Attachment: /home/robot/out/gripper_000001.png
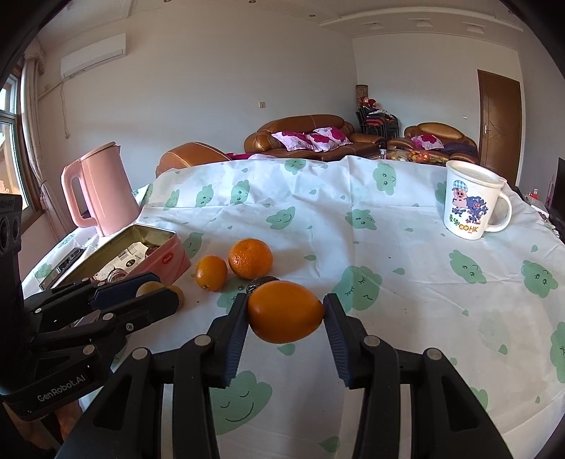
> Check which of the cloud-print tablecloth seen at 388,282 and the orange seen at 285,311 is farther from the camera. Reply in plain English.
In terms of distance to the camera, between the cloud-print tablecloth seen at 388,282 and the orange seen at 285,311 the larger belongs to the cloud-print tablecloth.
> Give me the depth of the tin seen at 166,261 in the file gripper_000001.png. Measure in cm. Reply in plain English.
From the lens, the tin seen at 166,261 in the file gripper_000001.png is about 23.1 cm away.
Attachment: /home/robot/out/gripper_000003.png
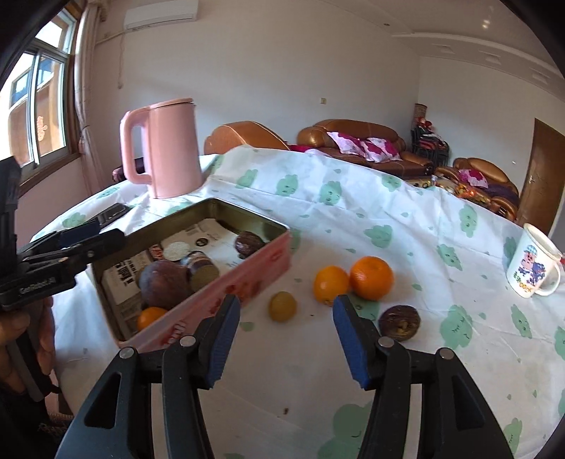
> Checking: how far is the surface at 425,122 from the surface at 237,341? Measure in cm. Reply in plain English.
The distance separating the surface at 425,122 and the surface at 237,341 is roughly 465.3 cm.
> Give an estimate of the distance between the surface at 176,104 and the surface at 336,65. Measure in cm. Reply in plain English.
The actual distance between the surface at 176,104 and the surface at 336,65 is close to 307.9 cm.
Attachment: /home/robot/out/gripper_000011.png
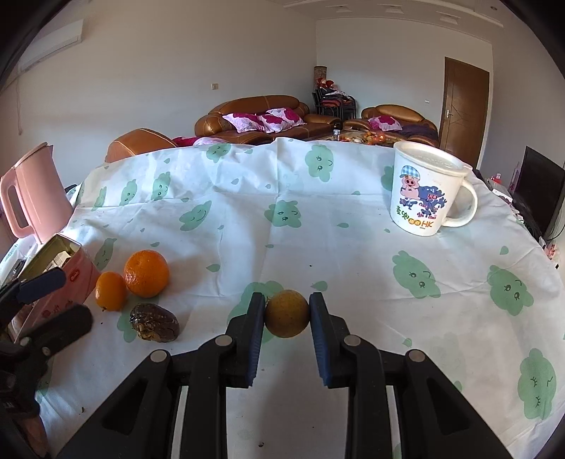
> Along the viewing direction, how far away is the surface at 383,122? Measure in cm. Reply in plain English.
The camera is separated from the surface at 383,122 by 269.9 cm.
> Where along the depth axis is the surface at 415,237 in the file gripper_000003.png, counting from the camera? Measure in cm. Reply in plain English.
The range from the camera to the surface at 415,237 in the file gripper_000003.png is 29.8 cm.
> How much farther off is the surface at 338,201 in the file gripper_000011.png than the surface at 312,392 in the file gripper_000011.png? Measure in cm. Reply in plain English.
With the surface at 312,392 in the file gripper_000011.png set to zero depth, the surface at 338,201 in the file gripper_000011.png sits at 18.1 cm.
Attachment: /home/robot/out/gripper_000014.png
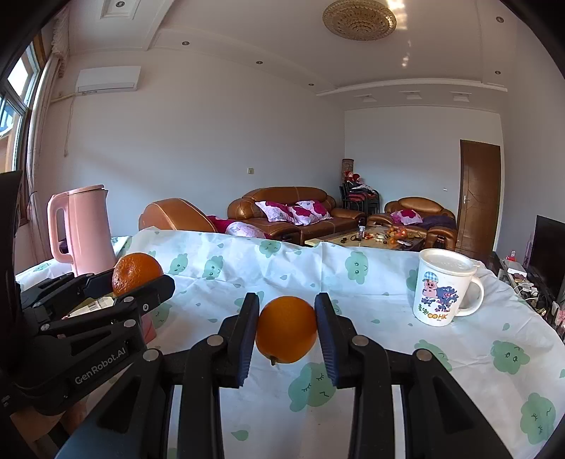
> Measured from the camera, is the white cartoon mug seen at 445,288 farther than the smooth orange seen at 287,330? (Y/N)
Y
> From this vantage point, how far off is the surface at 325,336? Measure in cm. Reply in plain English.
The surface at 325,336 has a depth from the camera of 8.9 cm.
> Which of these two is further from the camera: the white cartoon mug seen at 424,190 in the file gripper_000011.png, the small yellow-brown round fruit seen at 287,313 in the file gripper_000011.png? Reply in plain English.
For the white cartoon mug seen at 424,190 in the file gripper_000011.png versus the small yellow-brown round fruit seen at 287,313 in the file gripper_000011.png, the deeper object is the white cartoon mug.
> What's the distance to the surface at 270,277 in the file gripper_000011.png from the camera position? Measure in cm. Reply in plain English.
Relative to the camera, the surface at 270,277 in the file gripper_000011.png sits at a depth of 18.6 cm.
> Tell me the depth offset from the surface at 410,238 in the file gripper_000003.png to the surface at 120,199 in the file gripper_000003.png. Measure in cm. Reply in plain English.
The offset in depth of the surface at 120,199 in the file gripper_000003.png relative to the surface at 410,238 in the file gripper_000003.png is 10.7 cm.
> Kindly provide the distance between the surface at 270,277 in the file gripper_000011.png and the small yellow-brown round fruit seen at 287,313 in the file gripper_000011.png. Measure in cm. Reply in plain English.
The surface at 270,277 in the file gripper_000011.png and the small yellow-brown round fruit seen at 287,313 in the file gripper_000011.png are 8.0 cm apart.
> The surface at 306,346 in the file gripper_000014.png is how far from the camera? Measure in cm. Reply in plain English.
The surface at 306,346 in the file gripper_000014.png lies at roughly 10.6 cm from the camera.
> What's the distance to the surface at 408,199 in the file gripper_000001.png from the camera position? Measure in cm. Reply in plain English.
The z-distance from the camera to the surface at 408,199 in the file gripper_000001.png is 33.2 cm.
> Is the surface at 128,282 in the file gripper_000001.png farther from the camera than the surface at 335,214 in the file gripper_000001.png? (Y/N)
N
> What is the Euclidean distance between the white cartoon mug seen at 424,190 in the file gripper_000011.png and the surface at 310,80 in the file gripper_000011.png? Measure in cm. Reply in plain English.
Straight-line distance, the white cartoon mug seen at 424,190 in the file gripper_000011.png to the surface at 310,80 in the file gripper_000011.png: 461.8 cm.
